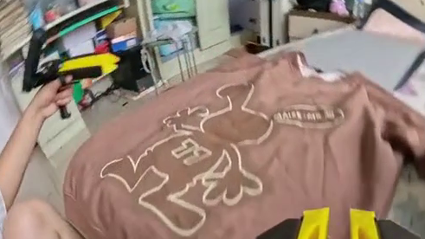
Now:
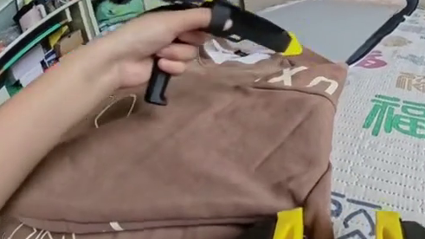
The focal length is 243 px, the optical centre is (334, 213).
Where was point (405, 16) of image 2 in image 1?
out of view
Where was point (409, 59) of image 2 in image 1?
out of view
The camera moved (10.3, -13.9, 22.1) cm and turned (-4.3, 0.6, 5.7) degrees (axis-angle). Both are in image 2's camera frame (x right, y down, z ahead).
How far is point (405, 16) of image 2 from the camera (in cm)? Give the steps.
Same point in image 1: out of view, so can't triangulate
Depth by eye ≈ 87.3 cm
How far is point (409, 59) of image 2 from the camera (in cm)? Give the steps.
Same point in image 1: out of view, so can't triangulate
Depth by eye ≈ 48.4 cm
